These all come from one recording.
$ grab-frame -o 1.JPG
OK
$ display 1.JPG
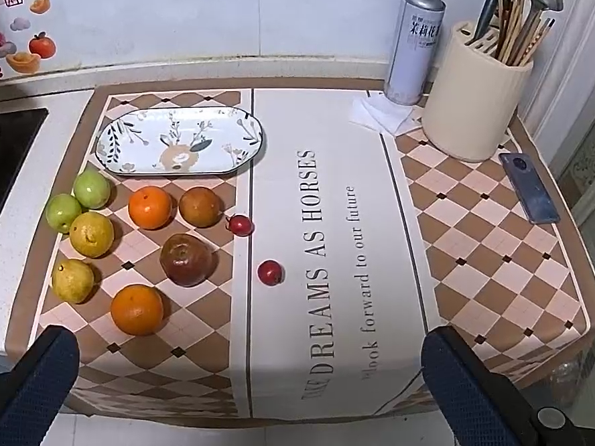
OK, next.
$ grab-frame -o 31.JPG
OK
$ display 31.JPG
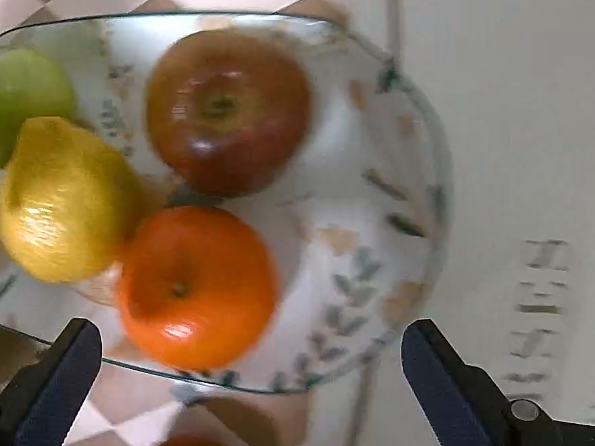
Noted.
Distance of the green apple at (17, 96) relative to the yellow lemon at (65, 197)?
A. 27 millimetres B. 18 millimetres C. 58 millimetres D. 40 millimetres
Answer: C
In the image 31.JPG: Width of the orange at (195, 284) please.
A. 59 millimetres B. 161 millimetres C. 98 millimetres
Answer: A
